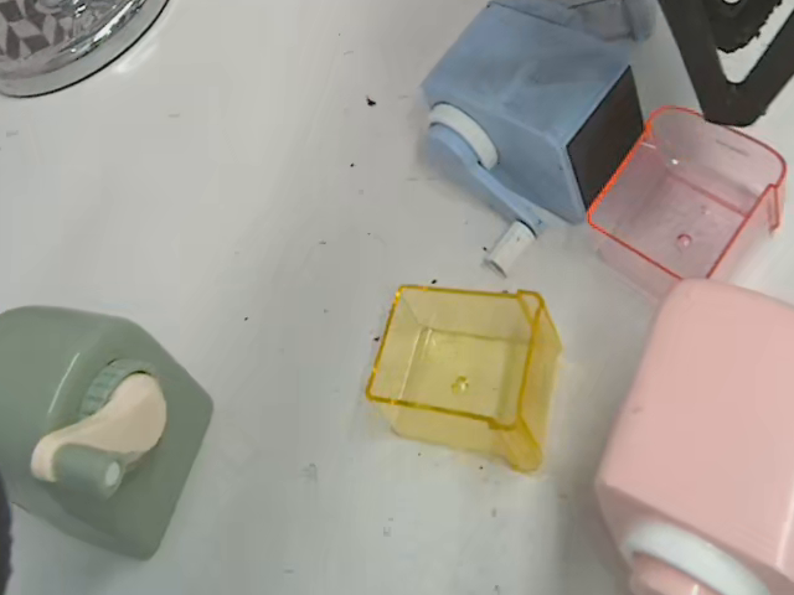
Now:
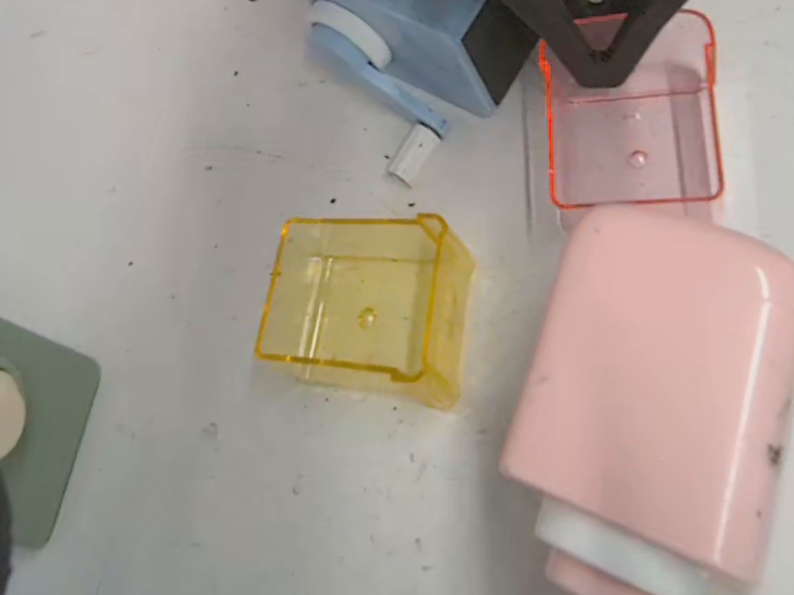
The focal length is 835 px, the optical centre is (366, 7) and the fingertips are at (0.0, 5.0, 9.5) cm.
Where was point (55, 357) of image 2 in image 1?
[184, 381]
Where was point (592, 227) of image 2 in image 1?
[682, 293]
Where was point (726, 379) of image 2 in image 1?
[791, 419]
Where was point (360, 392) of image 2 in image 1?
[451, 449]
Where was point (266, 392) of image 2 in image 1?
[363, 442]
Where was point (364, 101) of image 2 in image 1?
[467, 198]
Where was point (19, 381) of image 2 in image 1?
[162, 389]
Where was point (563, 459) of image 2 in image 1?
[652, 472]
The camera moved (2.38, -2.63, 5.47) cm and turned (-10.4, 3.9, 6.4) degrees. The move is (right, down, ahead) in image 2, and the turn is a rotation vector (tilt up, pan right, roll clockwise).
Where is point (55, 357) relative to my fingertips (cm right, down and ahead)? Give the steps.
Match in image 1: (184, 381)
Lens distortion: small
Corrected for the turn = (184, 381) rotated by (10.4, -3.9, -6.4) degrees = (170, 235)
Disparity in y = 235 - 357 = -122 px
Pixels from centre = 235 - 7 = 228 px
Depth = (focal length · move down - pixels from centre · move ahead) / disparity = (835 · (-2.63) - 228 · 5.47) / (-122) = (-2196.05 - 1247.16) / (-122) = -3443.21 / (-122) = 28.2 cm
Right of the camera ≈ -10.6 cm
Down from the camera ≈ 11.2 cm
From the fingertips = (right, down, depth) - fingertips = (-10.6, 11.2, 28.2) - (0.0, 5.0, 9.5) = (-10.6, 6.2, 18.7) cm
Between the fingers? no
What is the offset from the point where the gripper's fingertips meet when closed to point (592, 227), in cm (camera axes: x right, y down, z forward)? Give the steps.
Match in image 1: (682, 293)
Lens distortion: small
Corrected for the turn = (682, 293) rotated by (10.4, -3.9, -6.4) degrees = (627, 97)
Disparity in y = 97 - 227 = -130 px
Pixels from centre = 97 - 7 = 90 px
Depth = (focal length · move down - pixels from centre · move ahead) / disparity = (835 · (-2.63) - 90 · 5.47) / (-130) = (-2196.05 - 492.3) / (-130) = -2688.35 / (-130) = 20.7 cm
Right of the camera ≈ 5.5 cm
Down from the camera ≈ 5.1 cm
From the fingertips = (right, down, depth) - fingertips = (5.5, 5.1, 20.7) - (0.0, 5.0, 9.5) = (5.5, 0.1, 11.2) cm
Between the fingers? no
